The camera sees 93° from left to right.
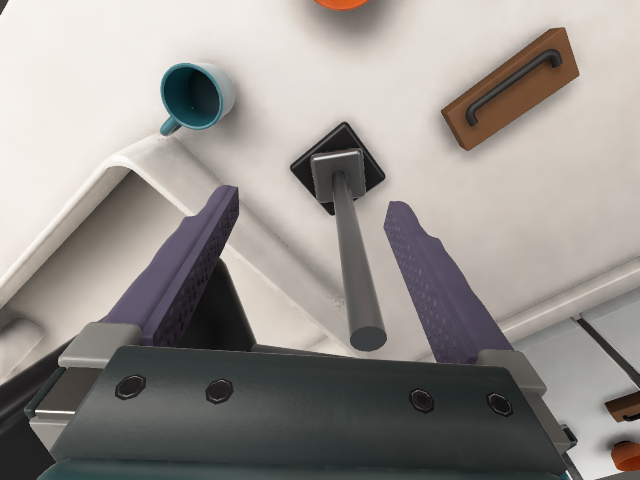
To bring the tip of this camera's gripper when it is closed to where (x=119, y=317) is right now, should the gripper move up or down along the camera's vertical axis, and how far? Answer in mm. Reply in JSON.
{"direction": "down", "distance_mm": 38}

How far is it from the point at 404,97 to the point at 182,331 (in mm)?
387

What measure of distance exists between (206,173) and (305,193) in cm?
14.0

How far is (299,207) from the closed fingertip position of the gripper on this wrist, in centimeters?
30.0

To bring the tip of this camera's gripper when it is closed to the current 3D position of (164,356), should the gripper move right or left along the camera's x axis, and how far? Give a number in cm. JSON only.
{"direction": "left", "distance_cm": 2.7}

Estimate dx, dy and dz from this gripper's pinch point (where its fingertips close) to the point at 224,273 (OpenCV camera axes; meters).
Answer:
(-0.051, 0.037, 0.006)

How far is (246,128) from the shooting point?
40.3 centimetres

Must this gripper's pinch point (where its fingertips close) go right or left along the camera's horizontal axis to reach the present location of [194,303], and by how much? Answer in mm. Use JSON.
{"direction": "left", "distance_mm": 40}

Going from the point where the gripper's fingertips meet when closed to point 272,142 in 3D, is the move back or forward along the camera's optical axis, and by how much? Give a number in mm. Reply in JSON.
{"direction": "forward", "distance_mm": 245}

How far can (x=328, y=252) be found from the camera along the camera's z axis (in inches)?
19.98

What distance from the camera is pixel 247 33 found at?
34.9 centimetres

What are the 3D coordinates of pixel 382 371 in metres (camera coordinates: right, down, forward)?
(0.013, 0.026, 0.061)

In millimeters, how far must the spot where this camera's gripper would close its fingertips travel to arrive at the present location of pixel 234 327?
88

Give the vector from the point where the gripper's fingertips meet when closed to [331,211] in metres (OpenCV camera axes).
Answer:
(0.020, -0.024, 0.284)

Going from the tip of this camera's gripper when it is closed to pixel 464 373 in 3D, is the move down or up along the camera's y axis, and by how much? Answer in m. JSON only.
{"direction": "down", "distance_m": 0.045}

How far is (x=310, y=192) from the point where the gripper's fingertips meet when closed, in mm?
275

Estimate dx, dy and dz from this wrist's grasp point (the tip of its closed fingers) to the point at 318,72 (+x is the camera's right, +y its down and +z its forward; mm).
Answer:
(2, -185, 202)

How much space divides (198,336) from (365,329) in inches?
3.63

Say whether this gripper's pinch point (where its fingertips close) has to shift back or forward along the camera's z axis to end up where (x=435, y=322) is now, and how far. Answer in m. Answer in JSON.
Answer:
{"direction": "back", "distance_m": 0.066}

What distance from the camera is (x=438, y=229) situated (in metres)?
0.49
